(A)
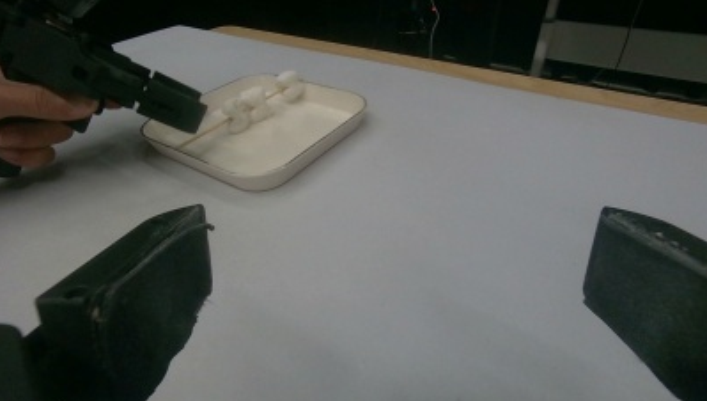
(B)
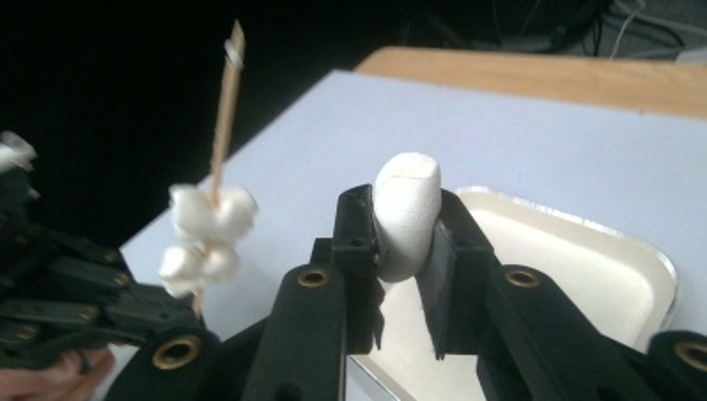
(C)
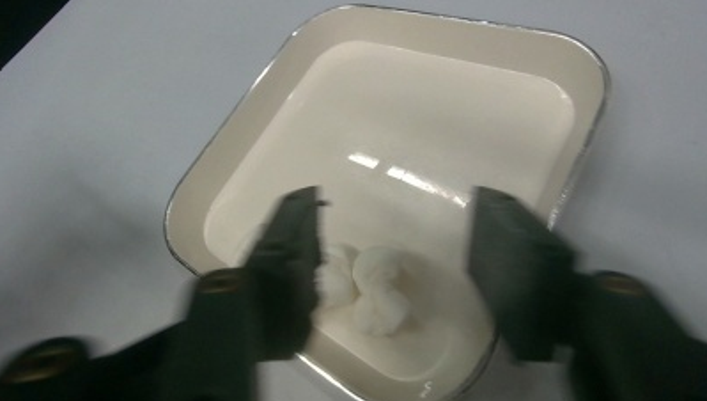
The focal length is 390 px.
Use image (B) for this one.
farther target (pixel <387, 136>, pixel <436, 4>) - Pixel <436, 4>.
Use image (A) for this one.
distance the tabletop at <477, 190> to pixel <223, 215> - 170 mm.
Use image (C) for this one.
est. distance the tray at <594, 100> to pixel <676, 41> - 52 mm.
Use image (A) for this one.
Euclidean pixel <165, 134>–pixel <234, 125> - 59 mm.
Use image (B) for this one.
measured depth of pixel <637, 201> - 244 mm.
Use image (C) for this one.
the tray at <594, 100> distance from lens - 134 mm.
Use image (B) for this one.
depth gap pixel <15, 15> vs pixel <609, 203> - 416 mm.
